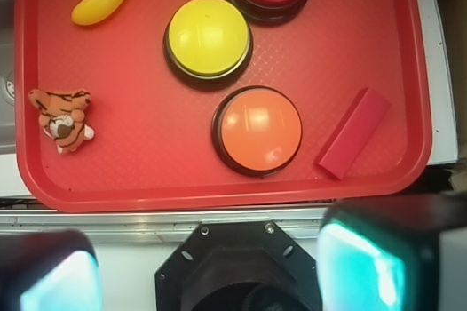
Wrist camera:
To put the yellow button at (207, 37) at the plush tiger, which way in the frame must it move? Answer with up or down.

Down

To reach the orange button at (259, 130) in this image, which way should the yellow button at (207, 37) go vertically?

Down

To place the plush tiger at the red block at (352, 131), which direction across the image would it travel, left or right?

Right

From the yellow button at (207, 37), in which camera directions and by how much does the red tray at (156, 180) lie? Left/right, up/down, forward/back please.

0.052 m to the left, 0.136 m down and 0.027 m forward

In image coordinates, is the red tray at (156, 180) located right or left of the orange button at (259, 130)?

Left

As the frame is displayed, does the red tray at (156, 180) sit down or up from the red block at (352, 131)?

Down

